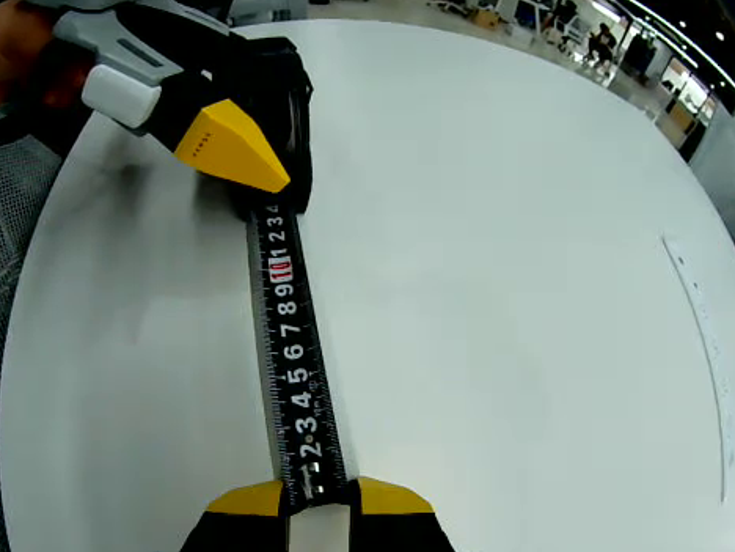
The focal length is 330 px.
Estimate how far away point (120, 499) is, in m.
0.12
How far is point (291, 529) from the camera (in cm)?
11.8
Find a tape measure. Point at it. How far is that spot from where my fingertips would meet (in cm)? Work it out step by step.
Where the fingertips would meet: pixel (329, 466), depth ≈ 12.5 cm
Tape measure: pixel (292, 375), depth ≈ 12.3 cm
Forward = object depth - fingertip depth = 12.3 - 12.5 = -0.2 cm
Right of the fingertips ≈ -1.4 cm
Down from the fingertips ≈ -3.9 cm
Total distance = sqrt(forward^2 + right^2 + down^2) = sqrt((-0.2)^2 + (-1.4)^2 + (-3.9)^2) = 4.1 cm
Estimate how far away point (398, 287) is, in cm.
16.3
